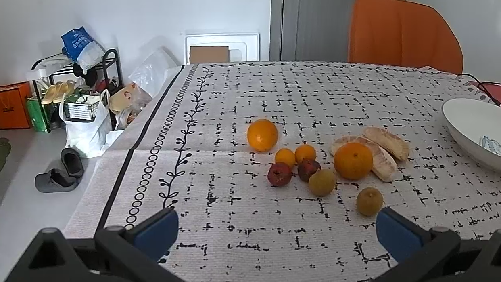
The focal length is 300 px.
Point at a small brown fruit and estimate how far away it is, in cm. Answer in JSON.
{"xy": [370, 198], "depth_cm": 27.3}
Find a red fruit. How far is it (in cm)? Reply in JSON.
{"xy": [280, 173], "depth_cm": 30.6}
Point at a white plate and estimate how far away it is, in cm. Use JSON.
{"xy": [495, 136], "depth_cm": 41.5}
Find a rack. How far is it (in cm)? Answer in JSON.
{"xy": [110, 58], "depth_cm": 165.7}
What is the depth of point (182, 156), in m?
0.344
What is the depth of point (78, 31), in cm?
150.1
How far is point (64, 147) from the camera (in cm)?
157.2
